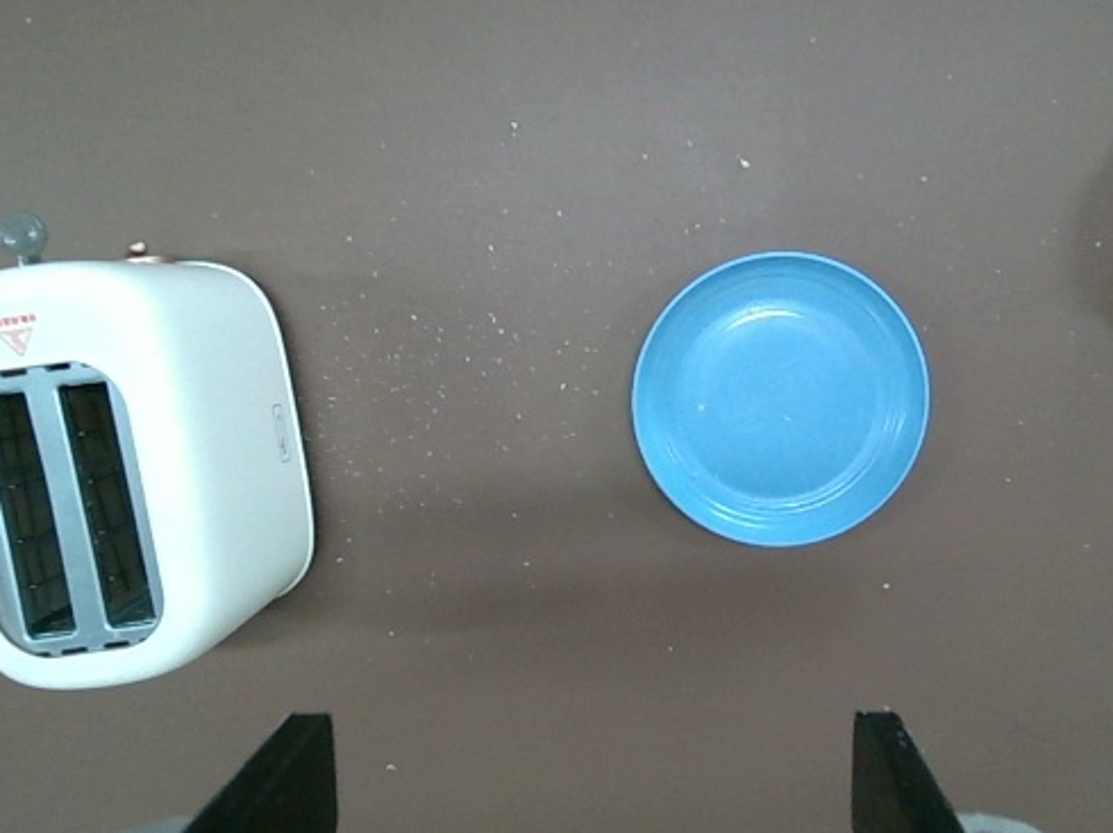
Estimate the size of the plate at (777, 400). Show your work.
Real size ~ 19.8 cm
Edge pixels: (632, 399), (927, 399)
Size in the image = 927 - 632 = 295 px
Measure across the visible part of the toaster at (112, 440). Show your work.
Real size ~ 21.2 cm
Edge pixels: (77, 262), (159, 671)
Size in the image = sqrt((159 - 77)**2 + (671 - 262)**2) = 417 px
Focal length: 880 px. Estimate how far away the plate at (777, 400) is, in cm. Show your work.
Depth = focal length * real size / size in the image = 880 * 19.8 / 295 = 59.1 cm
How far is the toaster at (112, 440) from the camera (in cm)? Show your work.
Depth = focal length * real size / size in the image = 880 * 21.2 / 417 = 44.7 cm
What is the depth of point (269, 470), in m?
0.538
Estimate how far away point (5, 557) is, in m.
0.443
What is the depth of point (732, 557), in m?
0.622
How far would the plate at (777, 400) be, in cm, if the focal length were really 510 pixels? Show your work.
Depth = focal length * real size / size in the image = 510 * 19.8 / 295 = 34.2 cm
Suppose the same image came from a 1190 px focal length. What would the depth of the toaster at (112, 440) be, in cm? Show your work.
Depth = focal length * real size / size in the image = 1190 * 21.2 / 417 = 60.5 cm
